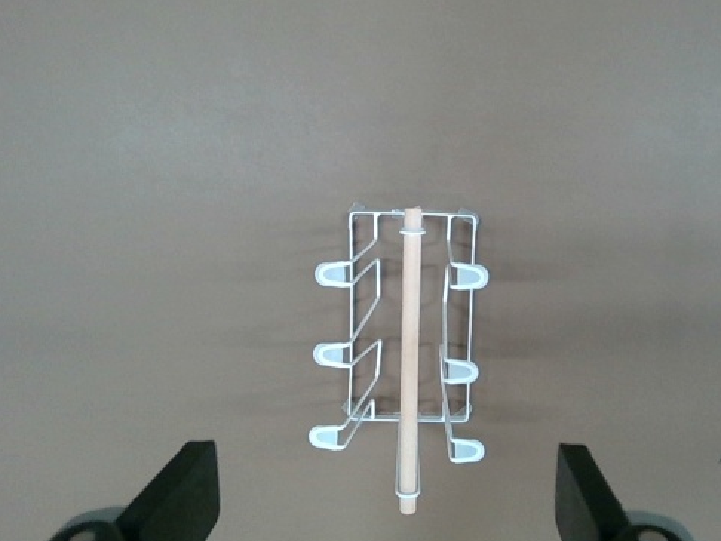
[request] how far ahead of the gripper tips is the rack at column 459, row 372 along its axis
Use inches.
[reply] 12
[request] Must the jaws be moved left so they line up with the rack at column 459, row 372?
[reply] no
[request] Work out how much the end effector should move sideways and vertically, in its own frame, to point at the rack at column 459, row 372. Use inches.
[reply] right 2, then down 2
